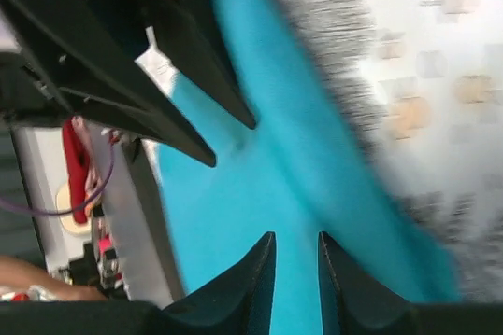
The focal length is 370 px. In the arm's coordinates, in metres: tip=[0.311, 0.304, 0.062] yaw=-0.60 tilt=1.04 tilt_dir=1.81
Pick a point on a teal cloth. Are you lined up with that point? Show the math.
Teal cloth: at (294, 177)
Where the gripper would land if it went straight down: (332, 228)
Offset right in the image ≈ -0.028 m
Offset up in the image ≈ 0.018 m
Image right, in the arm's axes = (cos(yaw), sin(yaw)) = (cos(-0.60), sin(-0.60)) = (0.825, -0.565)
Image up, in the arm's axes = (-sin(yaw), cos(yaw)) = (0.565, 0.825)
Move = offset right × image right + offset up × image up = -0.028 × (0.825, -0.565) + 0.018 × (0.565, 0.825) = (-0.013, 0.031) m
Goal = tip + move = (0.311, 0.304) + (-0.013, 0.031) = (0.298, 0.335) m
Length of the move = √((-0.013)² + 0.031²) = 0.034 m
Lined up (within 0.02 m)? 0.034 ≥ 0.02, so no
